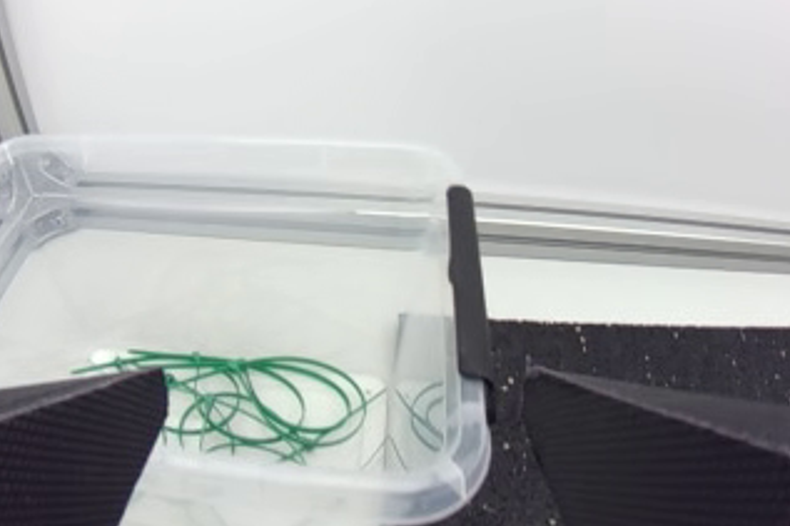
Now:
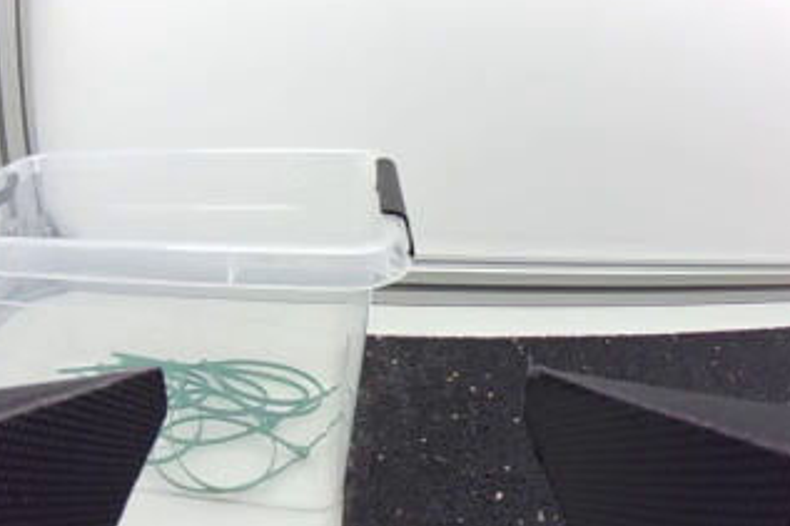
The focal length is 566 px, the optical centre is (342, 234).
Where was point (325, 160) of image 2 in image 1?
[373, 154]
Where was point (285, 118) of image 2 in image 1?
[320, 36]
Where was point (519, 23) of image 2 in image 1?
out of view
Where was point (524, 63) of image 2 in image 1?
out of view
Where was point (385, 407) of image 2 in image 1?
hidden
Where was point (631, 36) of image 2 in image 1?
out of view
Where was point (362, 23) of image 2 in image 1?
out of view
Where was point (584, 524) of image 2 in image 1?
on the gripper
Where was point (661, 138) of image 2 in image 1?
[767, 91]
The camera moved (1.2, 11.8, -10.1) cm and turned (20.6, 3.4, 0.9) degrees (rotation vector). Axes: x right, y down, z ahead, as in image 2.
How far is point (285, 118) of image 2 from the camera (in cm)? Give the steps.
Match in image 1: (320, 36)
Lens distortion: too large to triangulate
Depth by eye ≈ 54.6 cm
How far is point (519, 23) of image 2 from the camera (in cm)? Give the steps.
Match in image 1: out of view, so can't triangulate
Depth by eye ≈ 50.2 cm
